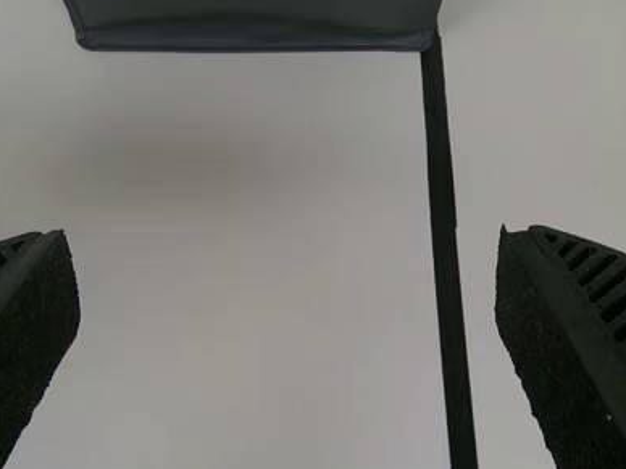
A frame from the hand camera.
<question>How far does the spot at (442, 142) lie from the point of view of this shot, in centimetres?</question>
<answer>49.3 cm.</answer>
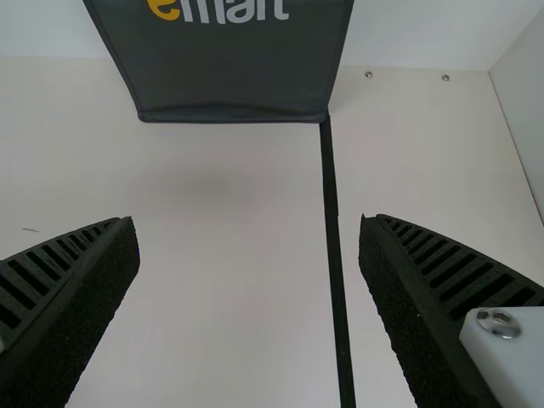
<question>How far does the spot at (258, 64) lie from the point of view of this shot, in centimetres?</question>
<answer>42.3 cm.</answer>
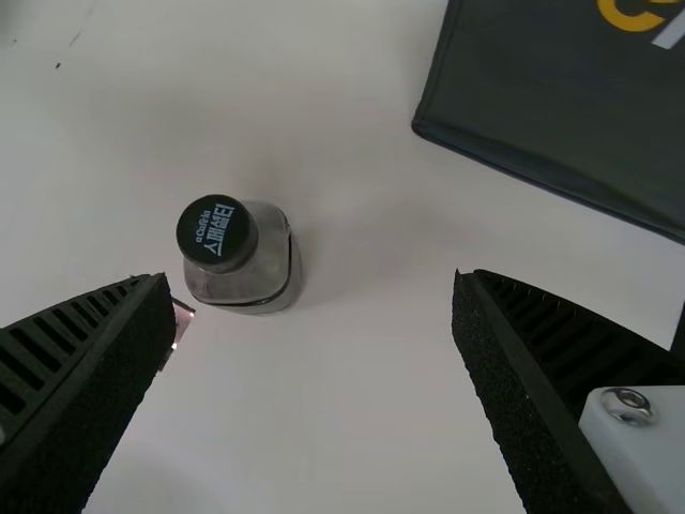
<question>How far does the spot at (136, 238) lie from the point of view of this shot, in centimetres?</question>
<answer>38.1 cm.</answer>
